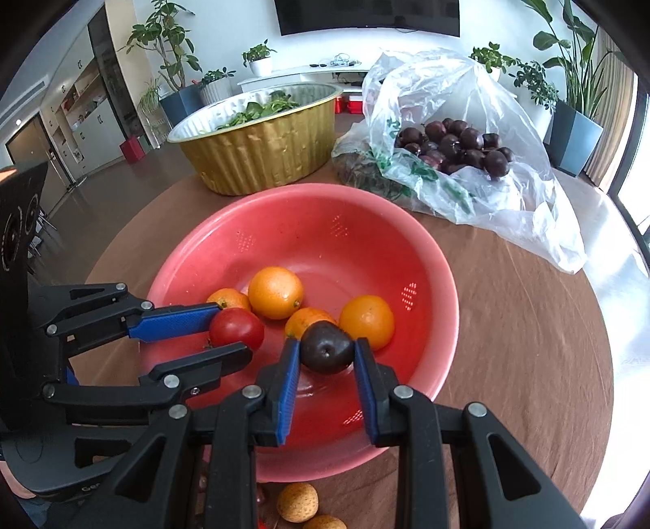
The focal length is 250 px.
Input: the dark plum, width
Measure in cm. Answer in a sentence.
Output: The span of the dark plum from edge to edge is 2.5 cm.
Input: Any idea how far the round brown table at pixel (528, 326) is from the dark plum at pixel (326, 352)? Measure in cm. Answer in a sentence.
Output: distance from the round brown table to the dark plum is roughly 17.7 cm
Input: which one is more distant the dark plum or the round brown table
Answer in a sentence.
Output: Of the dark plum and the round brown table, the one farther from the camera is the round brown table.
